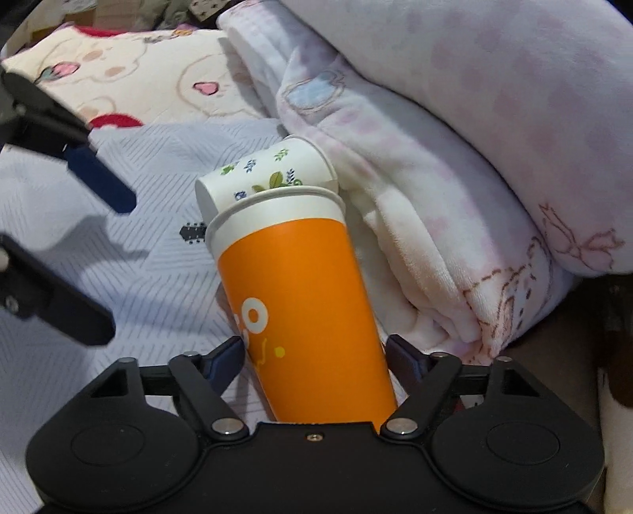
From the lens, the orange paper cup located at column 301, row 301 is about 11.4 centimetres away.
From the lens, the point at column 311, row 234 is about 12.3 centimetres away.
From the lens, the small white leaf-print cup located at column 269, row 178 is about 17.2 centimetres away.
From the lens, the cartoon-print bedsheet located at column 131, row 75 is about 28.5 centimetres away.
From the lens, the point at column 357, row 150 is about 19.7 centimetres away.
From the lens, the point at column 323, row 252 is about 12.3 centimetres away.
